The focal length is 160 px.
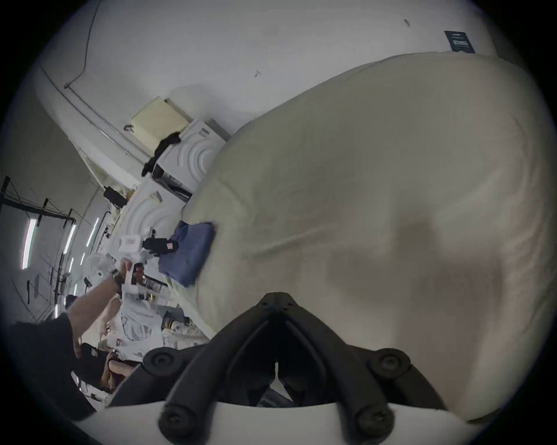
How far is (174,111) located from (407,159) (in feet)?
5.634

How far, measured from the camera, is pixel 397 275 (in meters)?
0.122

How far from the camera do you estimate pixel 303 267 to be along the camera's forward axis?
0.196m

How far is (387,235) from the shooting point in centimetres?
14.6

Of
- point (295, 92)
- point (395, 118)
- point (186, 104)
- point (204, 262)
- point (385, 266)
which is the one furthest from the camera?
point (186, 104)

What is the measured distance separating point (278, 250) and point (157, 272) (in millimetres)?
1012

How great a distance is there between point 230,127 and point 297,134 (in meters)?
1.162

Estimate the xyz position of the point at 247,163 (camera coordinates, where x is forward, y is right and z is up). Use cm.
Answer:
(52.2, -10.2, 19.8)

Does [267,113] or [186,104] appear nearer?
[267,113]

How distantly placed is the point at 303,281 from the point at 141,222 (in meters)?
1.058

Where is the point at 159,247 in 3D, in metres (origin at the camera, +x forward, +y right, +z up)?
(0.421, -0.368, -0.076)

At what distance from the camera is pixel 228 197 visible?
1.543 feet

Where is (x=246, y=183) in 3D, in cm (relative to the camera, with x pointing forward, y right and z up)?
(43.2, -8.6, 10.7)

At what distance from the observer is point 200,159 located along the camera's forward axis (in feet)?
3.602

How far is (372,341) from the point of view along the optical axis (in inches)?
4.17

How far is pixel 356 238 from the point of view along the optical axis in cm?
16.9

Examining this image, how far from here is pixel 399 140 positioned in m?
0.185

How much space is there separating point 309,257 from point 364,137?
225 millimetres

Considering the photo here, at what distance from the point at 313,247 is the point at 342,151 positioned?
0.586 feet

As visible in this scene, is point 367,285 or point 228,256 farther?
point 228,256

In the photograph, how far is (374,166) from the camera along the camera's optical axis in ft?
0.648

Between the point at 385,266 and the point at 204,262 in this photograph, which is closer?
the point at 385,266

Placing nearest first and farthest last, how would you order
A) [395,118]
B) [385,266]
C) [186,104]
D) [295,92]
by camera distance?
[385,266], [395,118], [295,92], [186,104]
